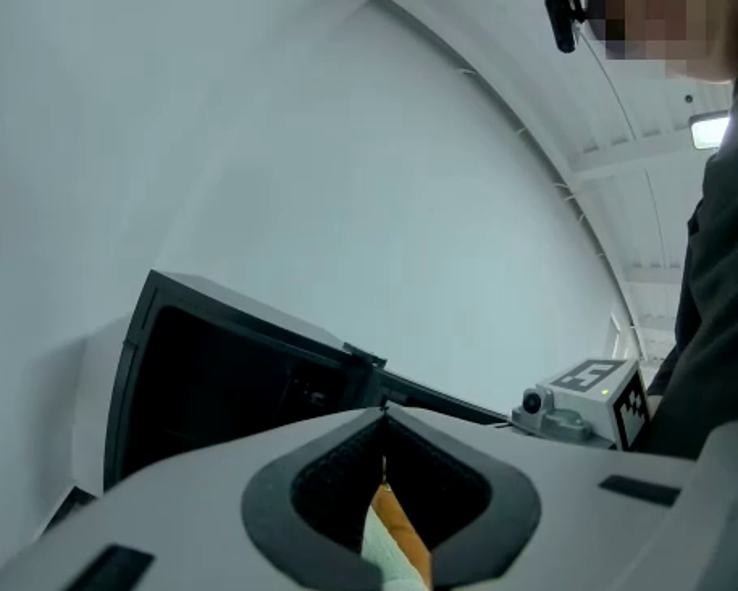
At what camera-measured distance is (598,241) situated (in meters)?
1.946

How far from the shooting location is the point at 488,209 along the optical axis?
4.000ft

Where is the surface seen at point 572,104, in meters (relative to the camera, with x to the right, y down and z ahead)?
(1.411, -1.331, 1.097)

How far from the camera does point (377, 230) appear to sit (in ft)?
3.128

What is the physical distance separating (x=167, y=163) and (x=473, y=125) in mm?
1497

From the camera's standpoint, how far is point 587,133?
1225mm

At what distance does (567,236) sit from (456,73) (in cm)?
153.0

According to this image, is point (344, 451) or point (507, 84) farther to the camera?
point (507, 84)

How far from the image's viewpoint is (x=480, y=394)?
126.6 centimetres

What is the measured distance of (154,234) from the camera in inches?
24.85

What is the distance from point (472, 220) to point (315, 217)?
803 millimetres

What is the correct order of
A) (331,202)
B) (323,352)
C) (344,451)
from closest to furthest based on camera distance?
(344,451) < (323,352) < (331,202)

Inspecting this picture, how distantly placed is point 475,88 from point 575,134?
918 mm

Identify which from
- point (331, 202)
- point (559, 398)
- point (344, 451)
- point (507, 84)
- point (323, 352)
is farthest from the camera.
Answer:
point (507, 84)

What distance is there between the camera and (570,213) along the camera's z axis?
5.522 ft

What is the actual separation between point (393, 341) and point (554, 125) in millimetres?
1963

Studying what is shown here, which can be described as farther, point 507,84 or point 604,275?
point 604,275

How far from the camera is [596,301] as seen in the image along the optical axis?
2026 mm

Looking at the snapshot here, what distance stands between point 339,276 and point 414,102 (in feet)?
3.093

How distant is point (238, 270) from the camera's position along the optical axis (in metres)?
0.760

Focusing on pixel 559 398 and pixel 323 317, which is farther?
pixel 323 317

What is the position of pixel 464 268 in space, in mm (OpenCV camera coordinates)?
(474, -131, 1156)

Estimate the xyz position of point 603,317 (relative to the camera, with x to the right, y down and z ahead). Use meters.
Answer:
(2.724, 0.284, 2.162)
